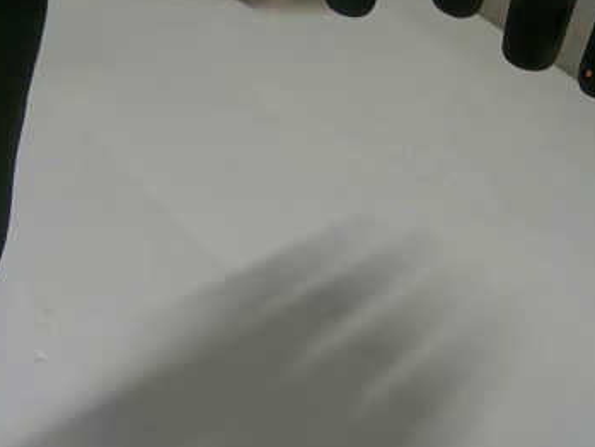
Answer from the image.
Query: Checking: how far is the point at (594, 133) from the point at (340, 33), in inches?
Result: My estimate is 9.2 in.
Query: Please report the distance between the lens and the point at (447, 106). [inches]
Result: The point at (447, 106) sits about 18.5 in away.
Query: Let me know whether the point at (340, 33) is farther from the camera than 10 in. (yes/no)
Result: yes
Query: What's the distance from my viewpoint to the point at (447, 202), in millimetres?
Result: I'd estimate 358 mm.
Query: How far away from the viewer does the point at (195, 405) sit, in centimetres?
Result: 19.9 cm, roughly.
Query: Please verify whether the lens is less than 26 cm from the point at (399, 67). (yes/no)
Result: no
